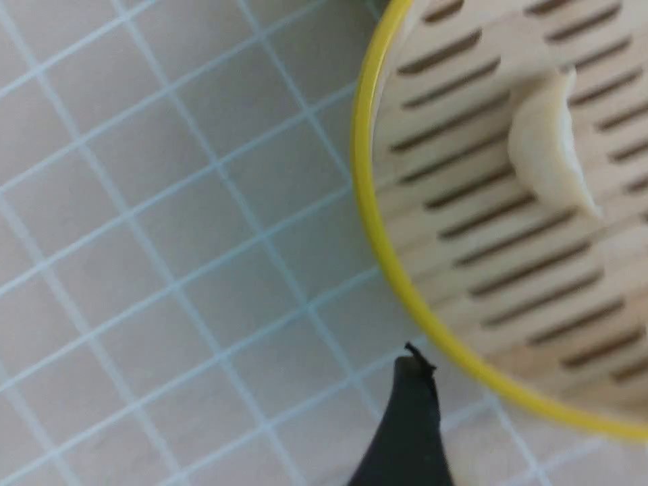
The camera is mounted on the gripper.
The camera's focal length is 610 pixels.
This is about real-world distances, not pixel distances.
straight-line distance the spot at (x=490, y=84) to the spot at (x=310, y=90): 7.9 centimeters
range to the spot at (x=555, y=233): 22.1 centimeters
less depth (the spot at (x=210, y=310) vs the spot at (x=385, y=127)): the spot at (x=385, y=127)
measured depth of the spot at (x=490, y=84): 22.4 centimeters
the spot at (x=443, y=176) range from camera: 22.8 centimeters
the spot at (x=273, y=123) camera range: 26.7 centimeters
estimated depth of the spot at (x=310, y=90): 26.5 centimeters
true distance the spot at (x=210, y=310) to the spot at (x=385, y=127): 11.1 centimeters
